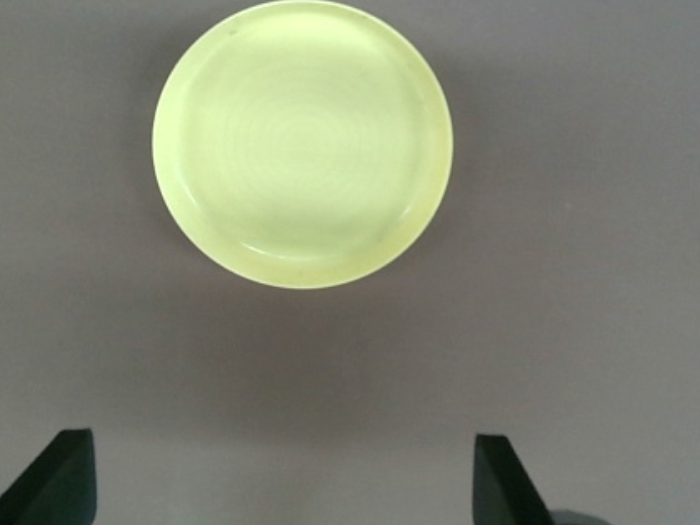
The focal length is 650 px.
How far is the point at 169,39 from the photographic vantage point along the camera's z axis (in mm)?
377

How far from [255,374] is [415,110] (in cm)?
22.2

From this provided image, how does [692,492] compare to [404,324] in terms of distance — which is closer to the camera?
[404,324]

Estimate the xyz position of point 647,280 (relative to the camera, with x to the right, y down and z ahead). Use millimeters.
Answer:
(211, 12, 465)

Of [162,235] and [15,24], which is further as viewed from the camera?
[162,235]

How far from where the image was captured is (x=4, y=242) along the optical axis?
1.390 feet

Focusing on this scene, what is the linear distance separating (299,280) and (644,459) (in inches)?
12.52

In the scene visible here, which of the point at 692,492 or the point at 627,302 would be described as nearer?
the point at 627,302

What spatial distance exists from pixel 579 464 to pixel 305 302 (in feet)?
0.850

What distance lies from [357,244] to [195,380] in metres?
0.159

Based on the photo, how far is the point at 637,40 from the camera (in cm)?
39.4

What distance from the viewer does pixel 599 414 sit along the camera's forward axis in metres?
0.508

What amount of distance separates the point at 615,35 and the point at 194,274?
12.34 inches

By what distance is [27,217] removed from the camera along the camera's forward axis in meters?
0.418

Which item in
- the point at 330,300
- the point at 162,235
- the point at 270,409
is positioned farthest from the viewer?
the point at 270,409

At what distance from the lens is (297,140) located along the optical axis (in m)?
0.407

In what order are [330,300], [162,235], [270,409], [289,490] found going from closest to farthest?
[162,235] < [330,300] < [270,409] < [289,490]

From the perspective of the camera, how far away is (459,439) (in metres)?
0.511

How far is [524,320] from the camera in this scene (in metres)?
0.472

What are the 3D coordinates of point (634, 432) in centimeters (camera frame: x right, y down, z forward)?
(22.1, 13.2, 51.8)

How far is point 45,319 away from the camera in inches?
17.68

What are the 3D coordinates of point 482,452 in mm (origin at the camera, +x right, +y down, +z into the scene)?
(28, 41, 143)

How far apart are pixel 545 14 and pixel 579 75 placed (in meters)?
0.045
